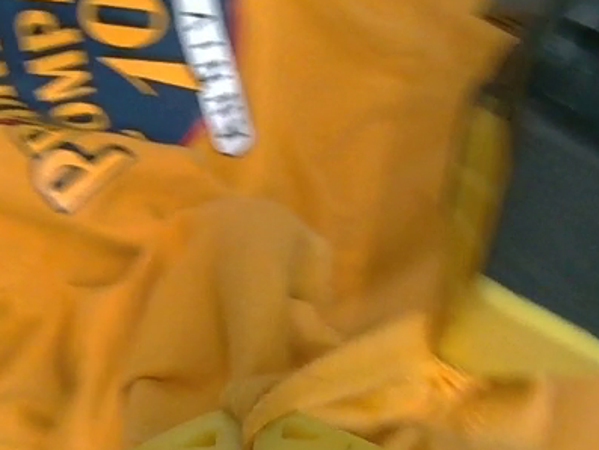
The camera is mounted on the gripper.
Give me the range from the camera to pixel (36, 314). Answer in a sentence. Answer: The camera sees pixel (36, 314) at a depth of 20.8 centimetres.
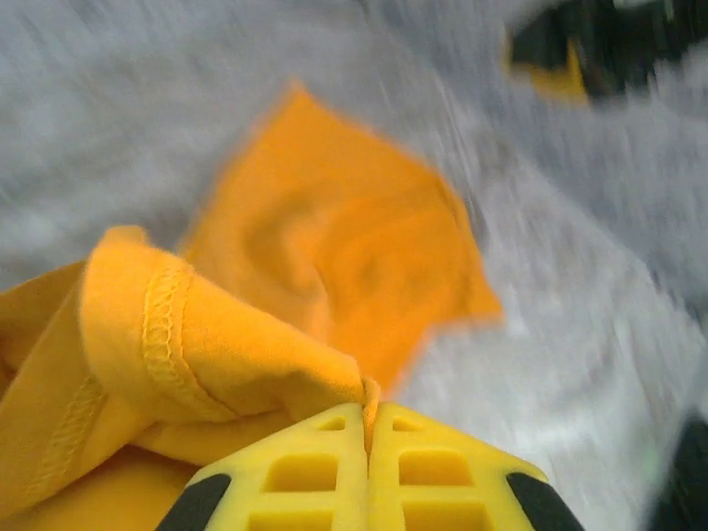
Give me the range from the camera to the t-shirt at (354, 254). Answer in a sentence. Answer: The camera sees the t-shirt at (354, 254) at a depth of 43.0 centimetres.
